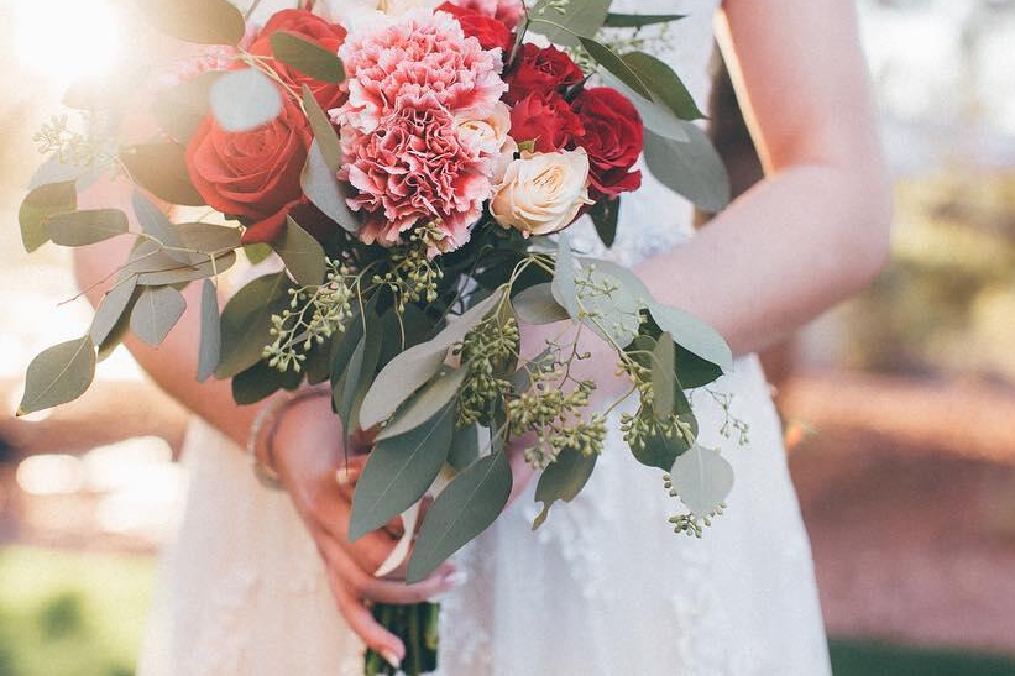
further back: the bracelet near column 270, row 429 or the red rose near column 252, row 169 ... the bracelet
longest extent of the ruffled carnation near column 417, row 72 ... 8 cm
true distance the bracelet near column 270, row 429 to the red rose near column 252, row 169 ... 24 cm
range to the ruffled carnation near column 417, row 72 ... 87 cm
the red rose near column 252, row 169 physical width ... 6 cm
